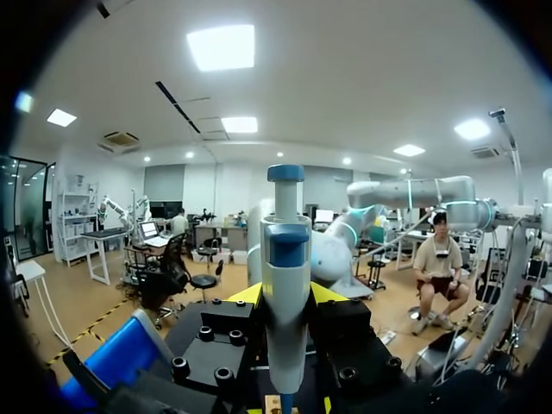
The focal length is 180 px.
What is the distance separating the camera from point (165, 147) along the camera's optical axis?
3.257 m

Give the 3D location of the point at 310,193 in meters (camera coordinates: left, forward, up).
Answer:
(-0.810, 5.585, 0.683)

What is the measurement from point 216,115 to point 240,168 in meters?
2.607

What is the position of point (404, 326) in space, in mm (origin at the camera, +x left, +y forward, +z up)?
(-1277, 1378, -1185)

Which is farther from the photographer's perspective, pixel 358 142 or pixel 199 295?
pixel 358 142

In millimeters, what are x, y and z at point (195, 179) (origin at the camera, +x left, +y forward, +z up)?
(2680, 4960, 1081)

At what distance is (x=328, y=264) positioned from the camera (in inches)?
12.70

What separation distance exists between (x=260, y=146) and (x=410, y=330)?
415.5 centimetres

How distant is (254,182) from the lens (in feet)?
16.972

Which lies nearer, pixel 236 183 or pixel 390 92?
pixel 390 92

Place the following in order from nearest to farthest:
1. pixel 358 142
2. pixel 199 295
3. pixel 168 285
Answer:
pixel 168 285 < pixel 199 295 < pixel 358 142

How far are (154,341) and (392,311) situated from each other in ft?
7.835

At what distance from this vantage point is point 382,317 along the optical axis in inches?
64.52

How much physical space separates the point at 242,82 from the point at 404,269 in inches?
170.84

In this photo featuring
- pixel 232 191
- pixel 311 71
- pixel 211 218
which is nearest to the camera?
pixel 311 71

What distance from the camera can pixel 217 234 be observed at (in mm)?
4011

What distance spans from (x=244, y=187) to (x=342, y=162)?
114.18 inches

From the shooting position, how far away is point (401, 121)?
221.7 cm

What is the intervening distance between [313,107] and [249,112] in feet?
3.203

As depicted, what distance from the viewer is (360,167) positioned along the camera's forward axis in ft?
17.568

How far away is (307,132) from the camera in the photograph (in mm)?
3256

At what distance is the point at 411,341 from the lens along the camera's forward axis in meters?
1.097

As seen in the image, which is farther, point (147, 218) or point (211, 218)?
point (211, 218)
